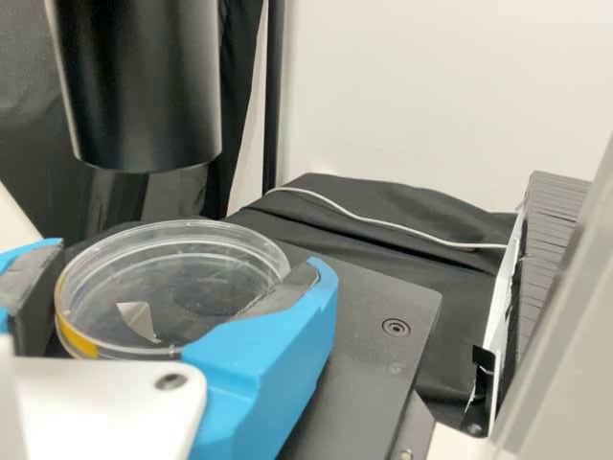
Input: How far into the scene is the dark stage at (368, 331), counting from the camera (centimetres)?
Output: The dark stage at (368, 331) sits about 18.8 centimeters away.
Input: How far into the scene is the point at (320, 247), counting from the camera (centimetres)?
Output: The point at (320, 247) sits about 71.2 centimeters away.
Input: How far into the scene is the point at (489, 88), counting from the camera (centimetres)?
Output: The point at (489, 88) sits about 80.0 centimeters away.
Input: How far into the scene is the point at (596, 442), counting from the camera (centimetres)?
Output: The point at (596, 442) sits about 9.1 centimeters away.
Input: How far into the scene is the point at (137, 142), counting from the camera (centimetres)?
Output: The point at (137, 142) sits about 12.3 centimeters away.
Input: How far into the scene is the point at (467, 215), counting from the camera (centimetres)?
Output: The point at (467, 215) sits about 78.2 centimeters away.
Input: Please report the distance between the lens and the point at (11, 112). (in centimetres)
Output: 80.9 centimeters from the camera.
